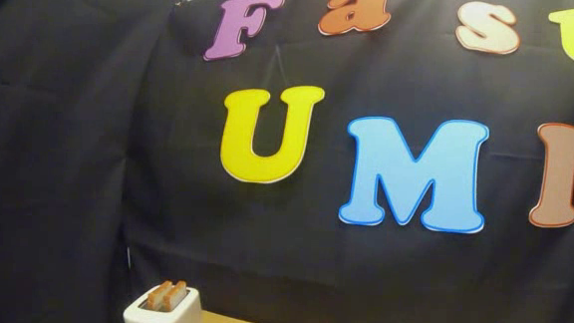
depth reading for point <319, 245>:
785 mm
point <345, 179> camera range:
782 mm
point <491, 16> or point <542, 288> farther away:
point <491, 16>
